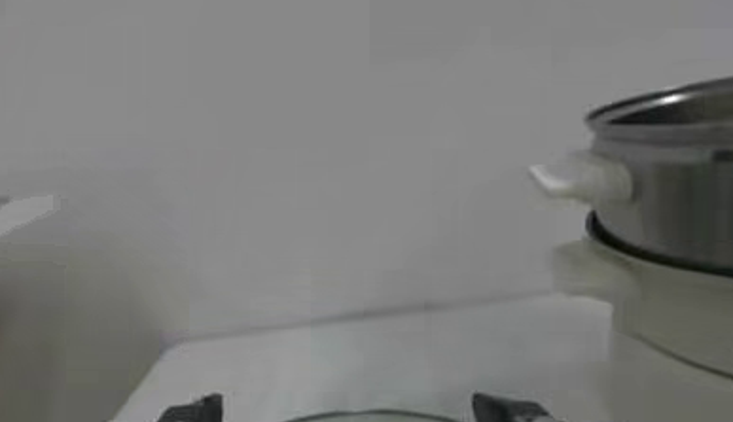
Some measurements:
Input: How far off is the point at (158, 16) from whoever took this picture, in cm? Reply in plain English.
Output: From the viewpoint of this photo, the point at (158, 16) is 67.6 cm away.
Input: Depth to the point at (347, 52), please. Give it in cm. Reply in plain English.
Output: The distance from the camera to the point at (347, 52) is 68.1 cm.
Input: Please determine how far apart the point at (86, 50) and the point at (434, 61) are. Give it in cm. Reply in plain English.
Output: A string stretched from the point at (86, 50) to the point at (434, 61) would measure 38.4 cm.
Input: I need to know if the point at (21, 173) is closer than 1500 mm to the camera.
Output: Yes.
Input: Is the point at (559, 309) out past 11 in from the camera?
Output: Yes.
